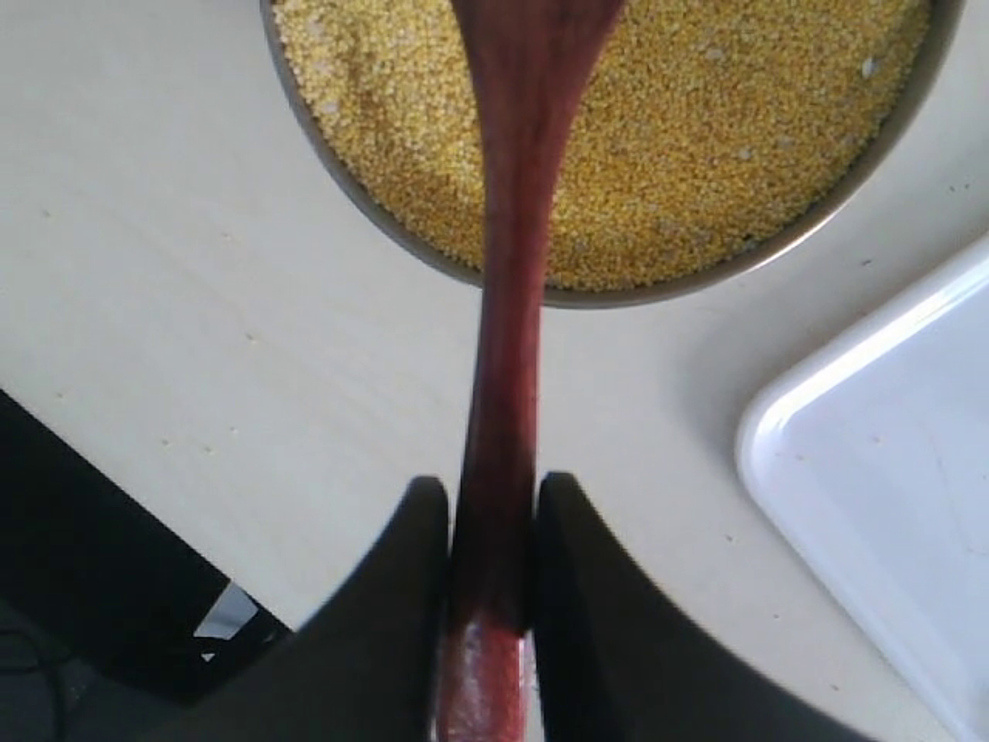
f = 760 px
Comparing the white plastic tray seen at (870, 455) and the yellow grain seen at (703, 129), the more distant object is the white plastic tray.
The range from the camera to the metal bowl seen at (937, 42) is 16.6 centimetres.
